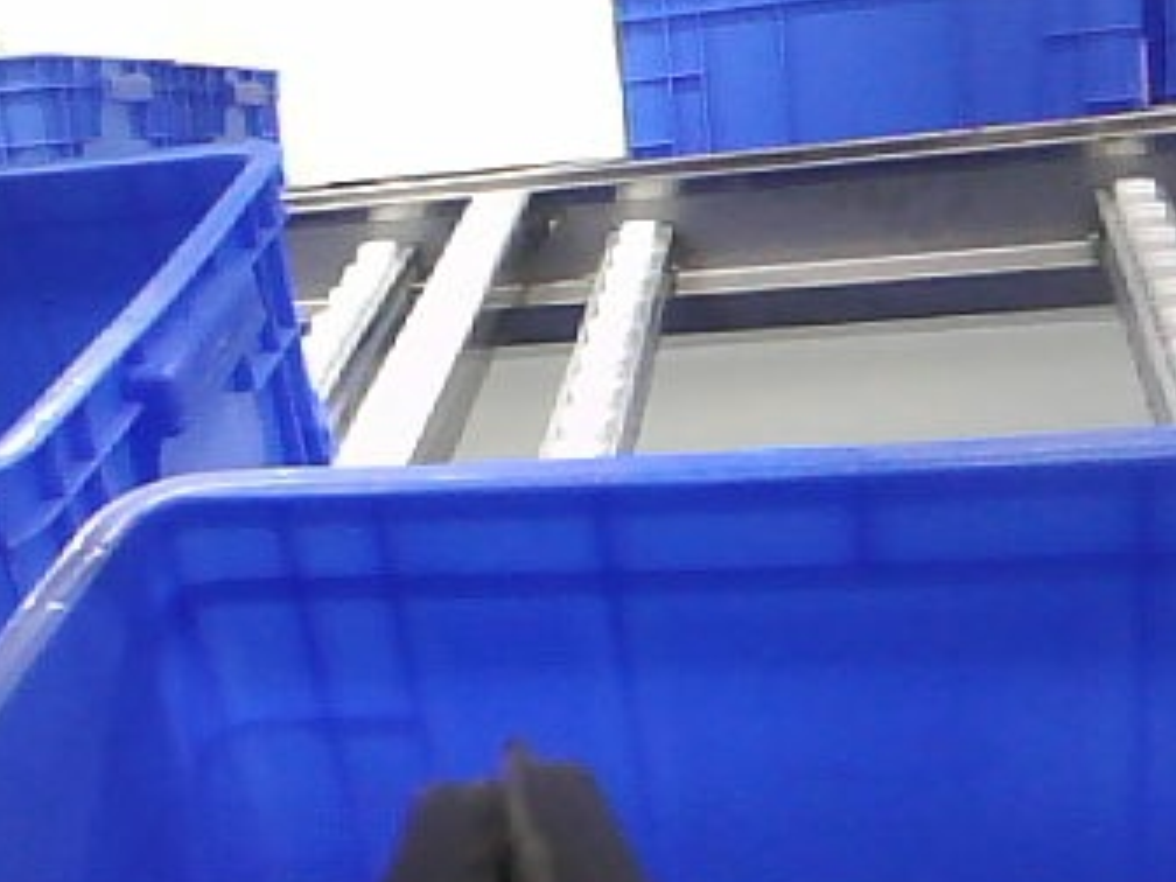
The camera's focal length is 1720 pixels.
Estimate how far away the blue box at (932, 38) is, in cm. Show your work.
True size ≈ 41.8 cm
Edge pixels: (624, 73), (1143, 15)
Size in the image = sqrt((1143 - 624)^2 + (73 - 15)^2) = 522 px
Distance = focal length * true size / size in the image = 1720 * 41.8 / 522 = 137.7 cm
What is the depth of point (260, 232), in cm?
75.1
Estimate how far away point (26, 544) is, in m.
0.547
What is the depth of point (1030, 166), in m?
1.078
